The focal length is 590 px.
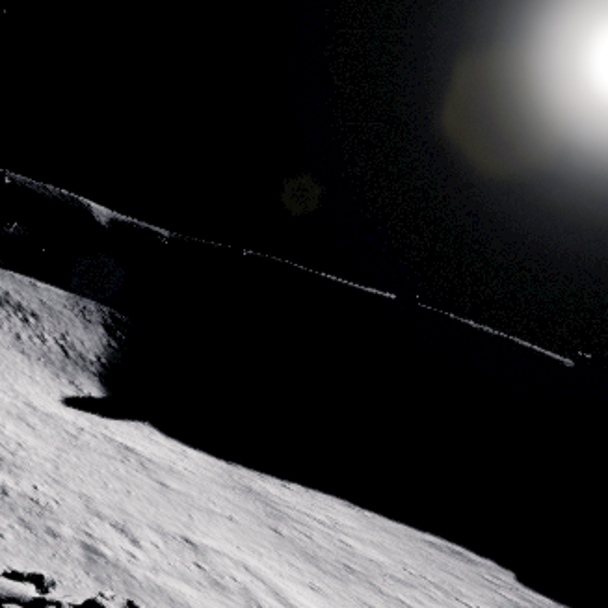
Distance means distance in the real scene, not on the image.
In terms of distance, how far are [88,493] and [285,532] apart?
1219 cm

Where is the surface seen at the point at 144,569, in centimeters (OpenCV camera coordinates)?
(-565, 896, 2098)

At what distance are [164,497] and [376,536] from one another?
17252 mm

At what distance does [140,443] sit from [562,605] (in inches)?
1166

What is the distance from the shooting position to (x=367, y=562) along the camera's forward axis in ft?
117

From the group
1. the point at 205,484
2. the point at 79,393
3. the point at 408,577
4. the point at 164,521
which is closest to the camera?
the point at 164,521

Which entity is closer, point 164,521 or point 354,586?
point 164,521

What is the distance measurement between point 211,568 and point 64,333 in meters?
46.6

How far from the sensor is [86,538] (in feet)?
70.1

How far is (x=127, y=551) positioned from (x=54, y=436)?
14404mm

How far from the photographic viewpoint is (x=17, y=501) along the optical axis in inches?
864

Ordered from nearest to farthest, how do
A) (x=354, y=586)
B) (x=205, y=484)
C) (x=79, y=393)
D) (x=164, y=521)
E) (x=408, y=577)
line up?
(x=164, y=521)
(x=354, y=586)
(x=408, y=577)
(x=205, y=484)
(x=79, y=393)

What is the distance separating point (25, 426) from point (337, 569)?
18202 millimetres

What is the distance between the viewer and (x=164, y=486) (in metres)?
33.3

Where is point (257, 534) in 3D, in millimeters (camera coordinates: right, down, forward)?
(-2674, 11377, 31561)

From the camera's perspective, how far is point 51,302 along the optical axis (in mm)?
70792

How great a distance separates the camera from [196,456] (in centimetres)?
4829

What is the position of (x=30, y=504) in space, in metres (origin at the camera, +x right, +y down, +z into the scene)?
(-10.42, 7.49, 22.15)

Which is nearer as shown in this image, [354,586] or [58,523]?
[58,523]

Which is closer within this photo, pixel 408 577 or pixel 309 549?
pixel 309 549

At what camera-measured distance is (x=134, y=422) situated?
51.0m

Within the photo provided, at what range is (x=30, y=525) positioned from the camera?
20.4 m

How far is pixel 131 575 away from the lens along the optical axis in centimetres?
1995
